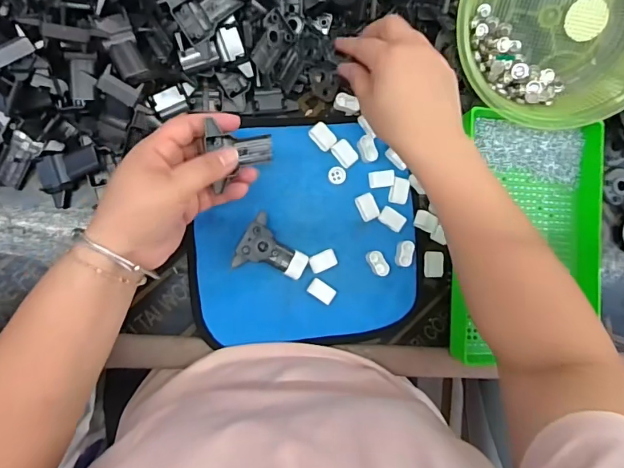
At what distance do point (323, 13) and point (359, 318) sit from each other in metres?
0.293

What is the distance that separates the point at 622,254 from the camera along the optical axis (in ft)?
1.655

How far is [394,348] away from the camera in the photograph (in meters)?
0.461

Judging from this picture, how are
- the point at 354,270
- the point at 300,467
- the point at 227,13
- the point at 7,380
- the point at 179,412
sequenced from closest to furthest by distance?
1. the point at 300,467
2. the point at 7,380
3. the point at 179,412
4. the point at 227,13
5. the point at 354,270

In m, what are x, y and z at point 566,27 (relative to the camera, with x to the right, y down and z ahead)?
(0.250, -0.203, 0.451)

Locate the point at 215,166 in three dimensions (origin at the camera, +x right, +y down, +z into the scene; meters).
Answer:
(-0.067, -0.047, 0.316)

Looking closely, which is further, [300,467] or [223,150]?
[223,150]

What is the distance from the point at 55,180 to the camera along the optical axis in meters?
0.396

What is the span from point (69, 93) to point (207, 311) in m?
0.221

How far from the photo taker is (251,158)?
37.9 centimetres

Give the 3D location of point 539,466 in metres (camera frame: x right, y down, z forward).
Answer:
(0.140, 0.143, 0.282)

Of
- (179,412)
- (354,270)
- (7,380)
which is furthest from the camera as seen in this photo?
(354,270)

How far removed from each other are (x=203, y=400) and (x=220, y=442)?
2.59 inches

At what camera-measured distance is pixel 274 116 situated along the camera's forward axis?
17.34 inches

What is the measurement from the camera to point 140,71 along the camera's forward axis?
0.355 meters

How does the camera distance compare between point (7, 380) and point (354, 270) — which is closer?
point (7, 380)

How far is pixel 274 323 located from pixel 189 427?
0.142 metres

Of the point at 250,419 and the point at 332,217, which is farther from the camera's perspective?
the point at 332,217

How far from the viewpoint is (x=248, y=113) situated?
428 millimetres

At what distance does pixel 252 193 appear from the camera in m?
0.439

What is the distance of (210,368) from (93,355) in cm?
10.6

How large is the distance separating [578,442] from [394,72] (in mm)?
277

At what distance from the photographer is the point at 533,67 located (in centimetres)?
46.2
